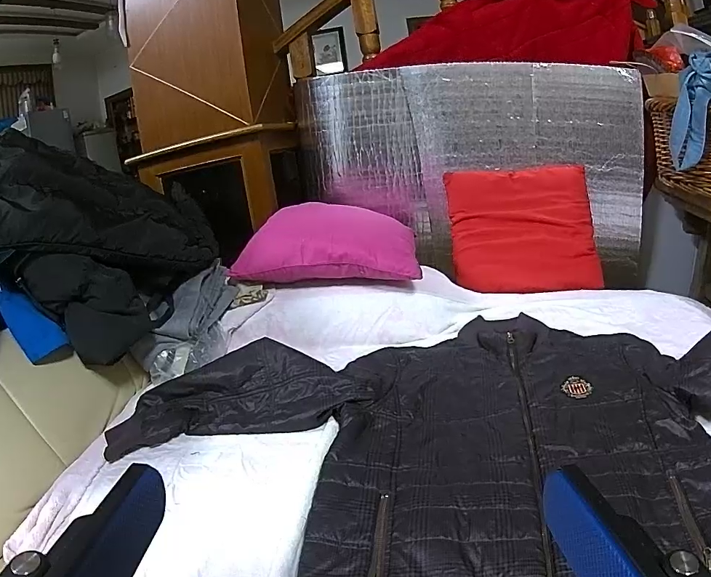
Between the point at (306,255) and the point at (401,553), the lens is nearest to the point at (401,553).
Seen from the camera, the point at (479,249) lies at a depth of 111.8 centimeters.
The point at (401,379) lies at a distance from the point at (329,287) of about 33.7 centimeters.
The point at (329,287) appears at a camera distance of 96.0 centimeters.
